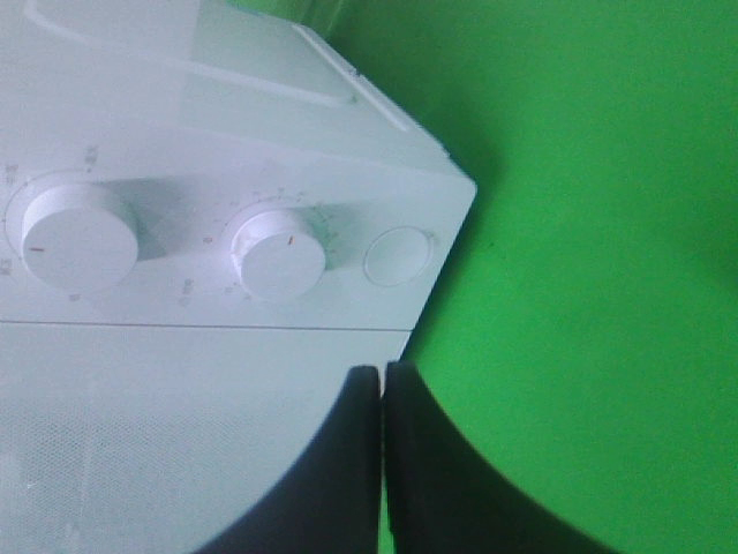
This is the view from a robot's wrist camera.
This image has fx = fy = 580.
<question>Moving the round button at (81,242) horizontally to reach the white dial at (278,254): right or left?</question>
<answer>Right.</answer>
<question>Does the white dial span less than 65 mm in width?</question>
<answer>Yes.</answer>
